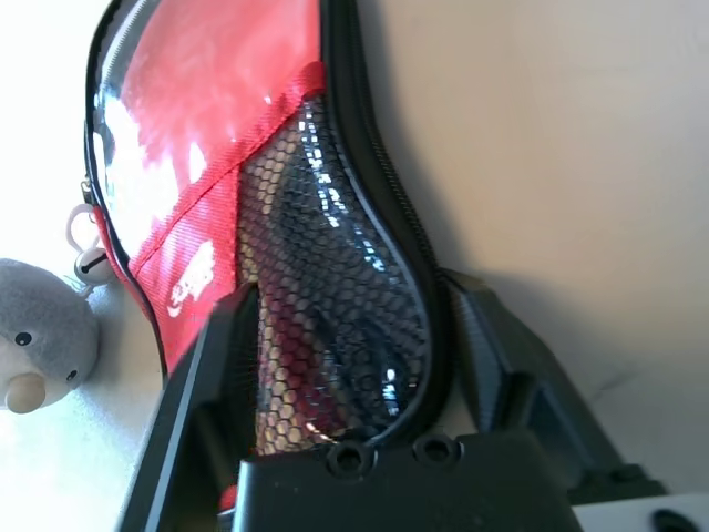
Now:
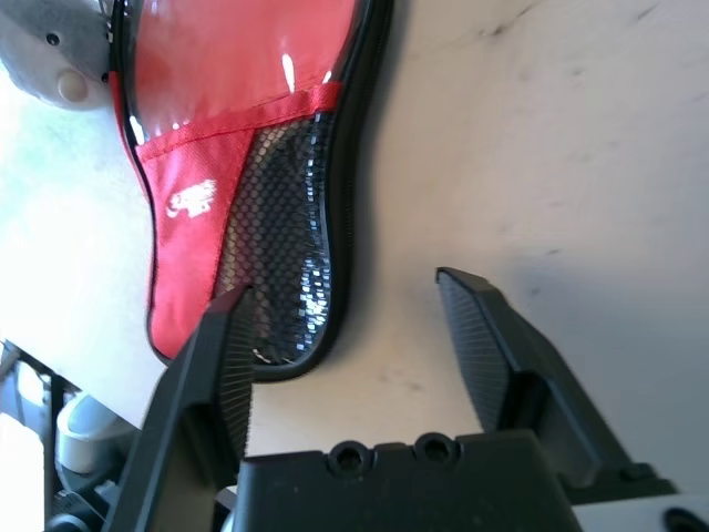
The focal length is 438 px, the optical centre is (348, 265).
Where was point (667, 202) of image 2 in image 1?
out of view
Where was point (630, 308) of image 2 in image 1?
out of view
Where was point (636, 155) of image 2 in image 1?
out of view
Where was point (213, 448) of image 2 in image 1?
on the gripper
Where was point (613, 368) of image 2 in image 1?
out of view
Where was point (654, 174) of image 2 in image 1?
out of view
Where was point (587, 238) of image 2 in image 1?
out of view
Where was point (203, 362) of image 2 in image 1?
on the gripper
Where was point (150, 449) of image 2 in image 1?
on the gripper
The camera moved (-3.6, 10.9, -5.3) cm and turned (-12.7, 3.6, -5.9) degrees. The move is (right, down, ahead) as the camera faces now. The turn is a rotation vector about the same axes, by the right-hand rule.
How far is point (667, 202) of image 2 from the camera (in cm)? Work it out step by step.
Same point in image 1: out of view, so can't triangulate
Depth ≈ 15.7 cm
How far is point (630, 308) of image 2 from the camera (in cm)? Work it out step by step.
Same point in image 1: out of view, so can't triangulate
Depth ≈ 16.2 cm
